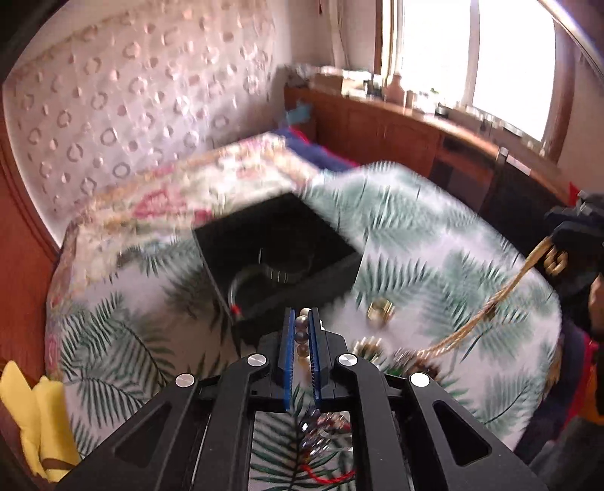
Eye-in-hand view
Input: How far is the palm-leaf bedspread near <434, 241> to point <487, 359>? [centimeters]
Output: 18.4
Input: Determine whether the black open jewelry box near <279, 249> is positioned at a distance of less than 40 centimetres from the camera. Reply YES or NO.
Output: YES.
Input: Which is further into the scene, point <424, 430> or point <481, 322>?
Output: point <481, 322>
